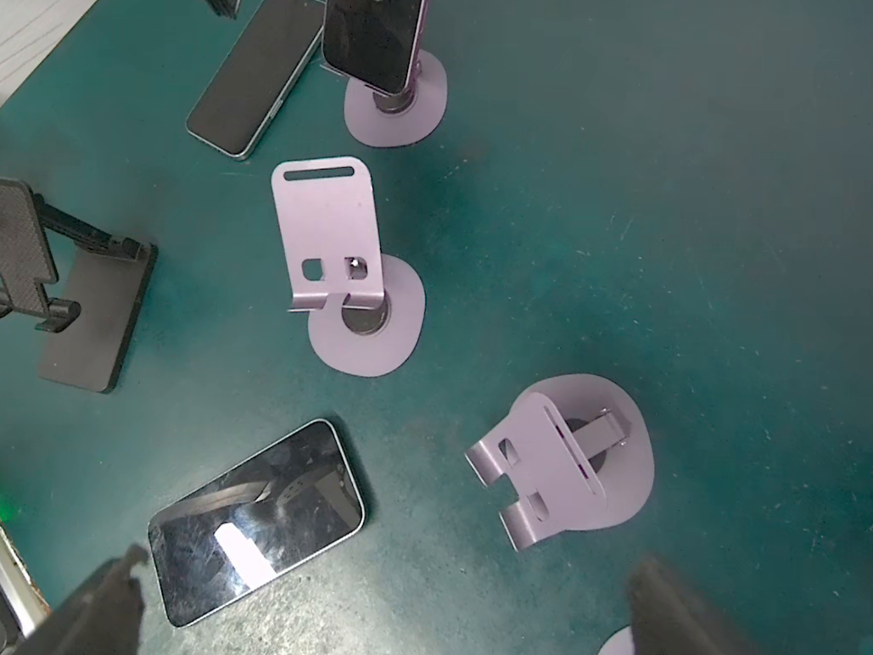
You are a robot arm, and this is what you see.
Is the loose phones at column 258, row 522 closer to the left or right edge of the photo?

left

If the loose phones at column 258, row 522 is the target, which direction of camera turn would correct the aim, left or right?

left

